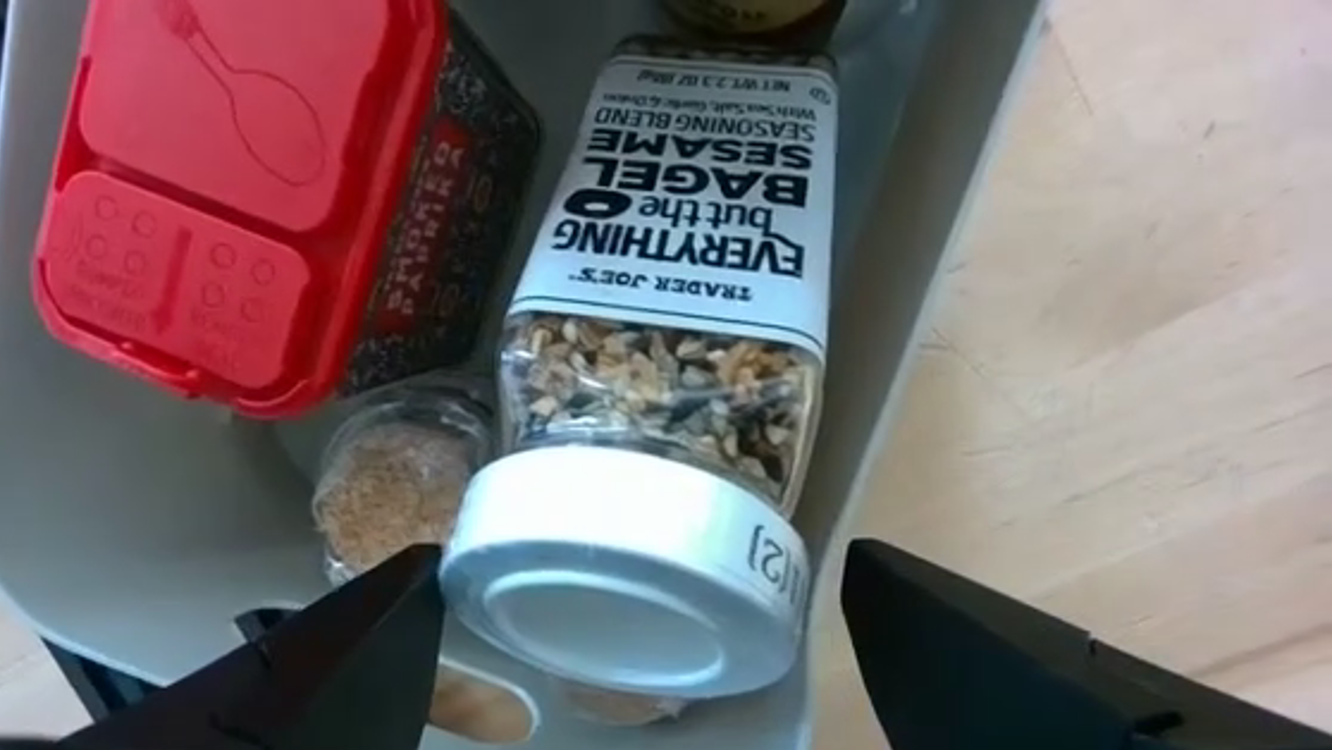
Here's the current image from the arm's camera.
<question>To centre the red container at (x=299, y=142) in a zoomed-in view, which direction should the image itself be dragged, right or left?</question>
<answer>right</answer>
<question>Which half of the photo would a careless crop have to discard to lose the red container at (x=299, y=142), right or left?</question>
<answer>left</answer>
